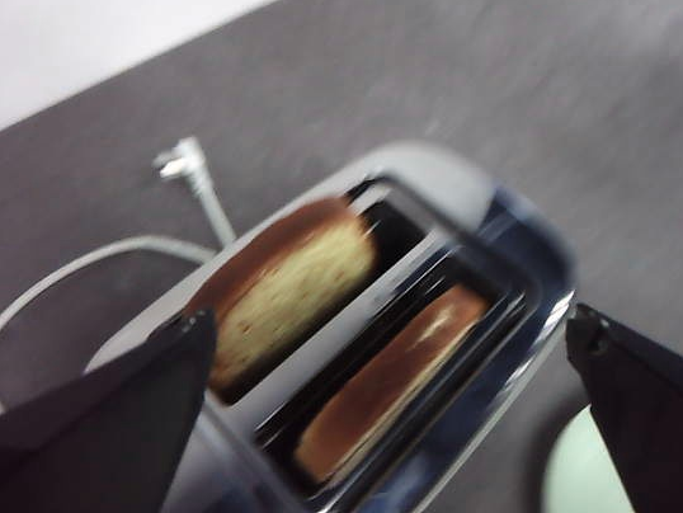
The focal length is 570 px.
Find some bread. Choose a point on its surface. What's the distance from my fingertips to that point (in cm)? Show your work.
Where the fingertips would meet: at (394, 325), depth ≈ 13.3 cm
Bread: at (372, 399), depth ≈ 25.3 cm
Forward = object depth - fingertip depth = 25.3 - 13.3 = 12.0 cm
Right of the fingertips ≈ -0.9 cm
Down from the fingertips ≈ 5.7 cm
Total distance = √(forward² + right² + down²) = √(12.0² + (-0.9)² + 5.7²) = 13.3 cm
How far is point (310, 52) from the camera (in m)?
0.662
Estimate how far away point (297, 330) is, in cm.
29.1
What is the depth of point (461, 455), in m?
0.261
